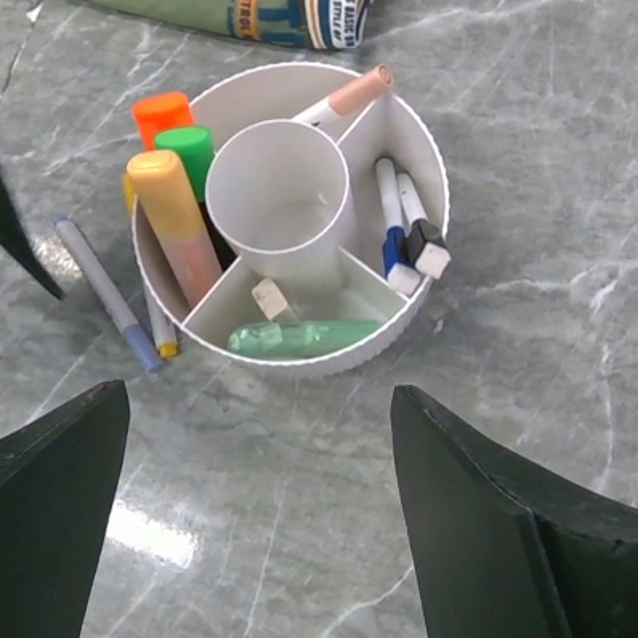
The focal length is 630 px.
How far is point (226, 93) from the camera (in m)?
0.316
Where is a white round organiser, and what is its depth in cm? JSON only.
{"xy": [263, 93], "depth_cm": 32.2}
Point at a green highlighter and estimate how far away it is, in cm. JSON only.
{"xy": [189, 141], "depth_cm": 27.8}
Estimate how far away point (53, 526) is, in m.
0.102
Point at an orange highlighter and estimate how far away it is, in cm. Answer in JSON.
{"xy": [157, 173], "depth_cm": 26.2}
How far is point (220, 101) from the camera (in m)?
0.318
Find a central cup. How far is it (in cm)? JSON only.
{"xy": [278, 186], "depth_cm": 32.9}
